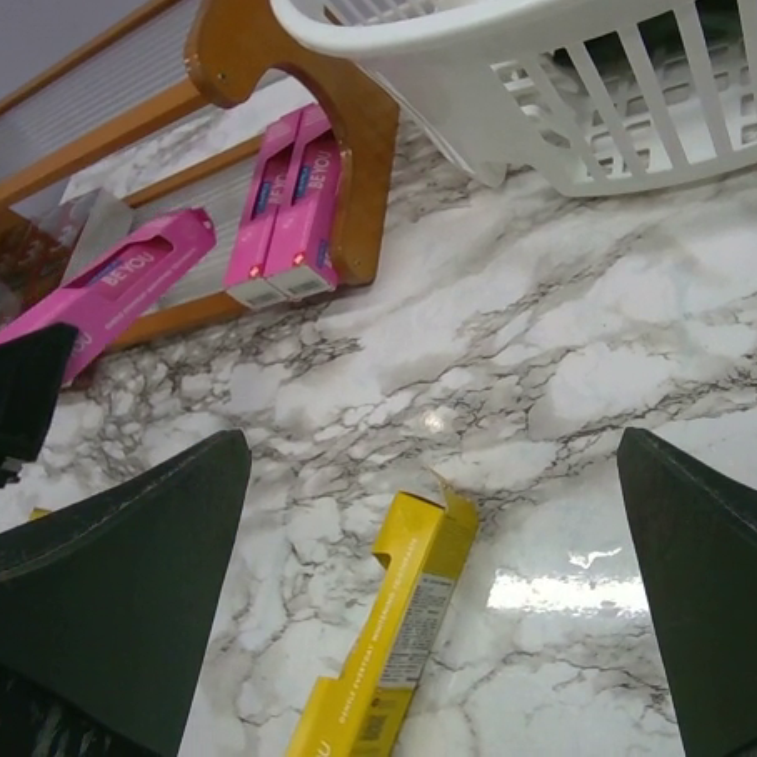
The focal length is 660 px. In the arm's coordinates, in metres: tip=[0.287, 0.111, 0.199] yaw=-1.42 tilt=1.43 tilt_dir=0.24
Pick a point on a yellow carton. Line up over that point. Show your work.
Yellow carton: pixel (354, 714)
Where the gripper would land: (653, 590)
Error right in the image ≈ -0.133 m
Error up in the image ≈ -0.046 m
Image right, in the arm's axes = (cos(yaw), sin(yaw)) = (cos(-1.42), sin(-1.42)) = (0.150, -0.989)
Image up, in the arm's axes = (-sin(yaw), cos(yaw)) = (0.989, 0.150)
Move = error right × image right + error up × image up = -0.133 × (0.150, -0.989) + (-0.046) × (0.989, 0.150) = (-0.065, 0.125) m
Target = tip + move = (0.287, 0.111) + (-0.065, 0.125) = (0.222, 0.236) m
Length of the move = √((-0.065)² + 0.125²) = 0.141 m
Already lined up (within 0.02 m)? 0.141 ≥ 0.02, so no
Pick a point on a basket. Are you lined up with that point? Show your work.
Basket: pixel (542, 74)
Where the gripper would land: (653, 590)
Error right in the image ≈ 0.017 m (measured parallel to the ground, though from here the point appears left of the landing spot)
Error up in the image ≈ 0.196 m
Image right, in the arm's axes = (cos(yaw), sin(yaw)) = (cos(-1.42), sin(-1.42)) = (0.150, -0.989)
Image up, in the arm's axes = (-sin(yaw), cos(yaw)) = (0.989, 0.150)
Move = error right × image right + error up × image up = 0.017 × (0.150, -0.989) + 0.196 × (0.989, 0.150) = (0.196, 0.013) m
Target = tip + move = (0.287, 0.111) + (0.196, 0.013) = (0.483, 0.124) m
Length of the move = √(0.196² + 0.013²) = 0.196 m
Lined up (within 0.02 m)? 0.196 ≥ 0.02, so no
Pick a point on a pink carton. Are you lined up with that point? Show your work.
Pink carton: pixel (127, 280)
Where the gripper would land: (653, 590)
Error right in the image ≈ -0.282 m
Error up in the image ≈ 0.204 m
Image right, in the arm's axes = (cos(yaw), sin(yaw)) = (cos(-1.42), sin(-1.42)) = (0.150, -0.989)
Image up, in the arm's axes = (-sin(yaw), cos(yaw)) = (0.989, 0.150)
Move = error right × image right + error up × image up = -0.282 × (0.150, -0.989) + 0.204 × (0.989, 0.150) = (0.159, 0.309) m
Target = tip + move = (0.287, 0.111) + (0.159, 0.309) = (0.446, 0.420) m
Length of the move = √(0.159² + 0.309²) = 0.348 m
Lined up (within 0.02 m)? 0.348 ≥ 0.02, so no
